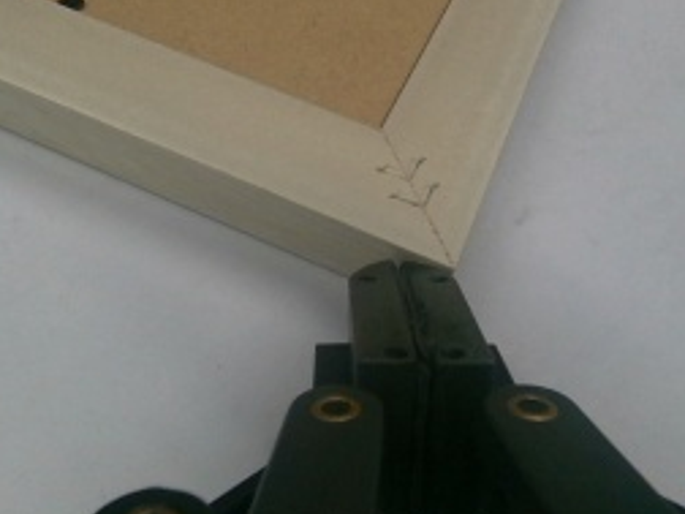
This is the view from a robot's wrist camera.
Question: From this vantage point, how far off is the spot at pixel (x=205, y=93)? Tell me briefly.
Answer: Relative to the camera, the spot at pixel (x=205, y=93) sits at a depth of 0.103 metres.

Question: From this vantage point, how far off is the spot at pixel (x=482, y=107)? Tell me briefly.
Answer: Relative to the camera, the spot at pixel (x=482, y=107) sits at a depth of 0.115 metres.

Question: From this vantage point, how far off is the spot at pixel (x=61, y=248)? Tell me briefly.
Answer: Relative to the camera, the spot at pixel (x=61, y=248) sits at a depth of 0.117 metres.

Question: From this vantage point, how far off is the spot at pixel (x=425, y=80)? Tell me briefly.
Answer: Relative to the camera, the spot at pixel (x=425, y=80) sits at a depth of 0.119 metres.

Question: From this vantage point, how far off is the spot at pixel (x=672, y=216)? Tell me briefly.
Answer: Relative to the camera, the spot at pixel (x=672, y=216) sits at a depth of 0.133 metres.

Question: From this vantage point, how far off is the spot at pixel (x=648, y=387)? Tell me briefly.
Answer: Relative to the camera, the spot at pixel (x=648, y=387) sits at a depth of 0.114 metres.

